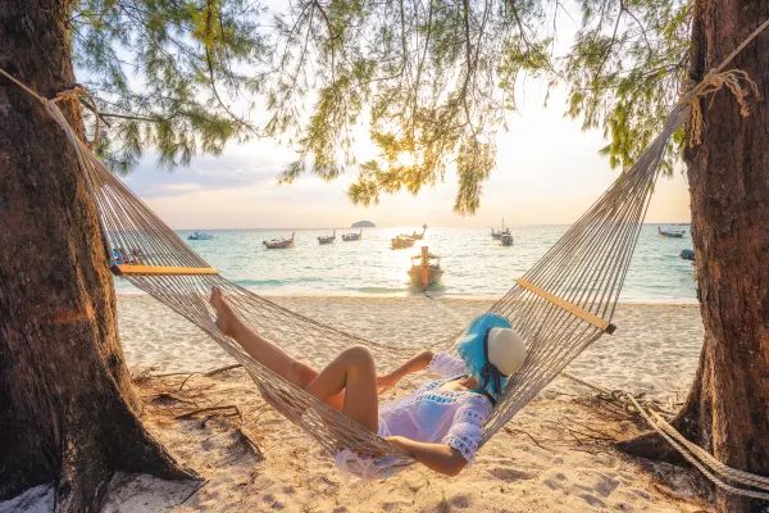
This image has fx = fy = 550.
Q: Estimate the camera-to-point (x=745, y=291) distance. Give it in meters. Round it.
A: 1.8 m
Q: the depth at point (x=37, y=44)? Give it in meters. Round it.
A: 2.4 m
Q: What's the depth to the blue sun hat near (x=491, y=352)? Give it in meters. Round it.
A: 2.2 m
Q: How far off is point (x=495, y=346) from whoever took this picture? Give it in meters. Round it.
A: 2.2 m
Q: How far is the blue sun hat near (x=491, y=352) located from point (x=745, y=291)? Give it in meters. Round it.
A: 0.9 m
